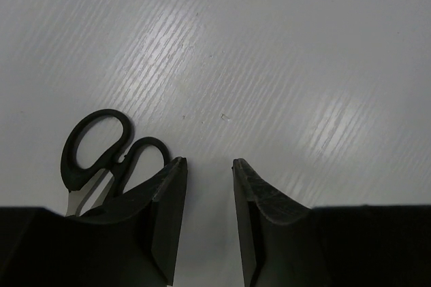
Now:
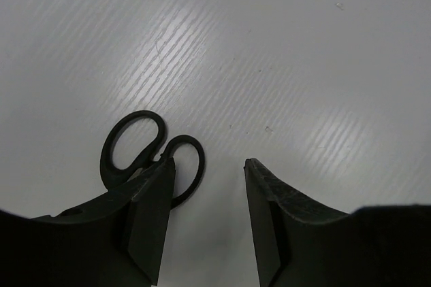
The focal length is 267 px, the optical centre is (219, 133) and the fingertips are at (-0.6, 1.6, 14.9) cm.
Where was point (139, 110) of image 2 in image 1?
[104, 108]
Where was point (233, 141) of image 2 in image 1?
[189, 131]
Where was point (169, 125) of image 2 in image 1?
[135, 125]
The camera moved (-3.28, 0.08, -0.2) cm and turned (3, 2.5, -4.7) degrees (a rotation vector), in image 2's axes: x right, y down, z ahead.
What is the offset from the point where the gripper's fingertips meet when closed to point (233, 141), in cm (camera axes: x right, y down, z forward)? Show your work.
In image 1: (189, 131)
Lens distortion: small
Without the rotation = (189, 131) rotated by (-3, -2.5, 4.7) degrees = (177, 142)
Parallax in x = 177 - 233 = -56 px
Pixels from centre = 177 - 219 = -42 px
Depth = (focal length * move right - pixels from centre * move ahead) / parallax = (267 * (-3.28) - (-42) * (-0.2)) / (-56) = (-875.76 - 8.4) / (-56) = -884.16 / (-56) = 15.8 cm
Right of the camera = (x - centre x) * depth / focal length = (233 - 219) * 15.8 / 267 = 0.8 cm
Down from the camera = (y - centre y) * depth / focal length = (141 - 133) * 15.8 / 267 = 0.5 cm
Offset = (right, down, depth) - fingertips = (0.8, 0.5, 15.8) - (-0.6, 1.6, 14.9) = (1.4, -1.1, 0.9) cm
Between the fingers? maybe
